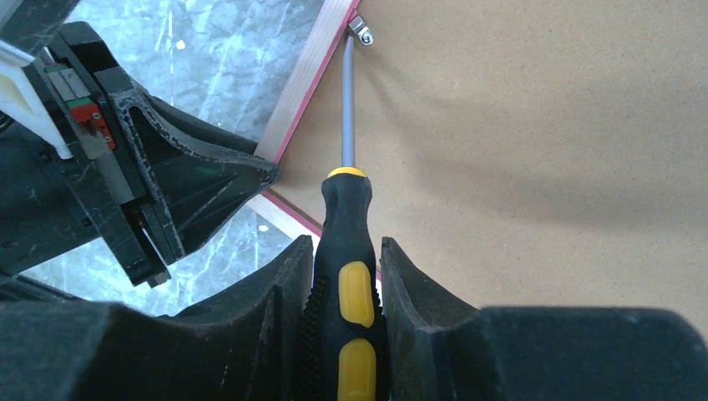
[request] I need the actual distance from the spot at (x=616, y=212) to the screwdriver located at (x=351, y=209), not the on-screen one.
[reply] 149 millimeters
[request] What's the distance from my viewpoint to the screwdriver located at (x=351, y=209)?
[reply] 128 millimeters
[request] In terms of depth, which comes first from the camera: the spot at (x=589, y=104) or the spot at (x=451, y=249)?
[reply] the spot at (x=589, y=104)
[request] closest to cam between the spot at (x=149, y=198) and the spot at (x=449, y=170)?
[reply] the spot at (x=149, y=198)
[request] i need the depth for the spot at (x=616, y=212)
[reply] 186 millimeters
